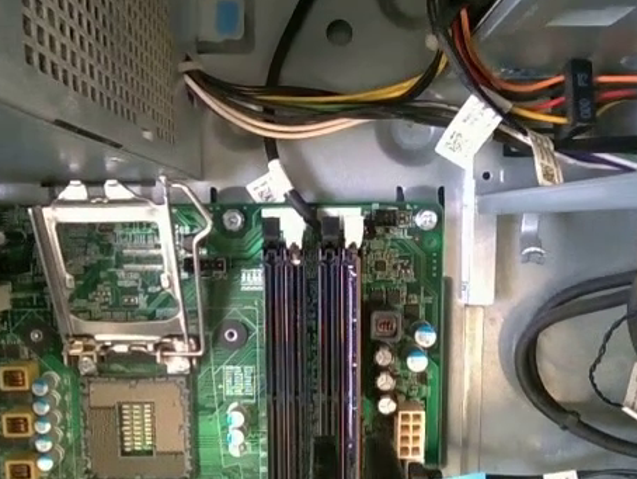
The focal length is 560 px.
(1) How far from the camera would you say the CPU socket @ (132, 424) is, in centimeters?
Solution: It's roughly 20.9 cm from the lens.
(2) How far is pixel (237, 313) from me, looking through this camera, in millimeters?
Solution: Somewhere near 209 mm.
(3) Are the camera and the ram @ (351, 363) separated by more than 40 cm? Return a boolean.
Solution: False
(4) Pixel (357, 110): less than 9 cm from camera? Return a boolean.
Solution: False
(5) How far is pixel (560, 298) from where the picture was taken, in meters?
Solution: It's roughly 0.220 m from the lens.
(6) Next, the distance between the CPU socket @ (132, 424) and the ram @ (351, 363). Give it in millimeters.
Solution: 90 mm or so.
